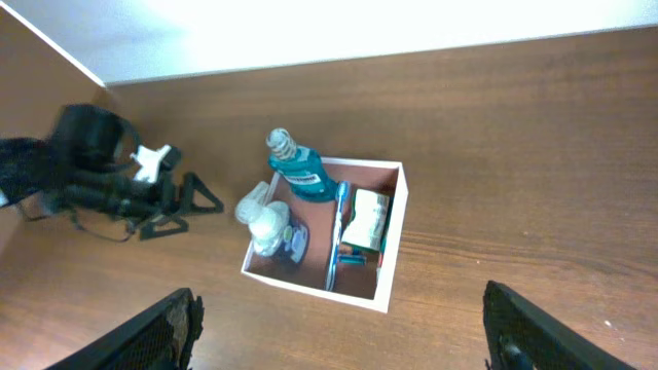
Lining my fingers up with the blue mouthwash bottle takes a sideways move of 48 millimetres to the left.
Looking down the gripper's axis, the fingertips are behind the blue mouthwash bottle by 365 millimetres.
